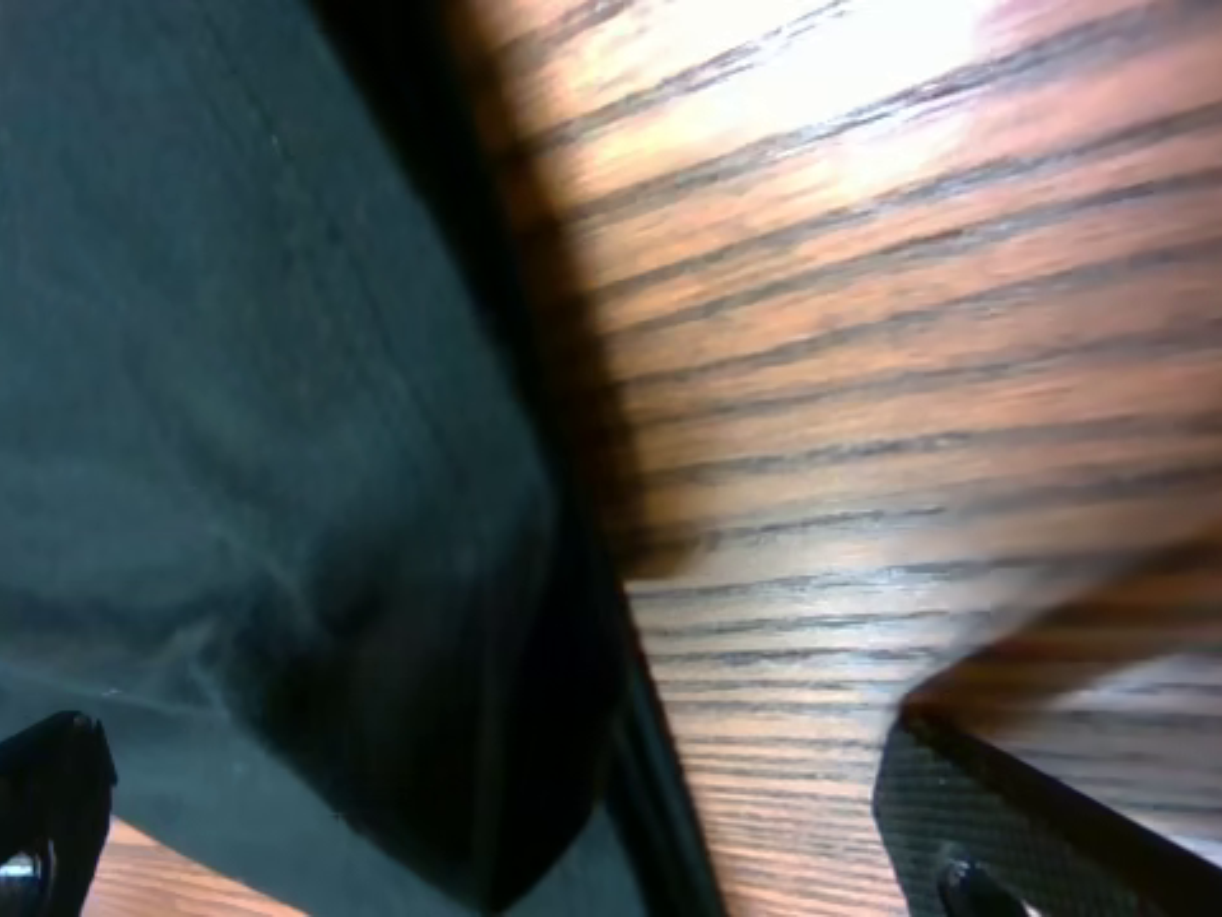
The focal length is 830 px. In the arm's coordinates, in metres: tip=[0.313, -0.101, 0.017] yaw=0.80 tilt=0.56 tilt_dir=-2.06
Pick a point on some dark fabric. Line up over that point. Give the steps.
Dark fabric: at (120, 475)
Going straight down, the gripper lands at: (583, 633)
Error right in the picture ~ -0.098 m
Error up in the picture ~ -0.008 m (measured parallel to the ground, though from here the point appears above the landing spot)
Picture right, in the arm's axes = (cos(yaw), sin(yaw)) = (cos(0.80), sin(0.80)) = (0.697, 0.717)
Picture up, in the arm's axes = (-sin(yaw), cos(yaw)) = (-0.717, 0.697)
Move = error right * picture right + error up * picture up = -0.098 * (0.697, 0.717) + (-0.008) * (-0.717, 0.697) = (-0.063, -0.076) m
New position = tip + move = (0.313, -0.101) + (-0.063, -0.076) = (0.250, -0.177) m
Distance to move = sqrt((-0.063)**2 + (-0.076)**2) = 0.099 m
Lined up to begin with (within 0.02 m)? 0.099 >= 0.02, so no
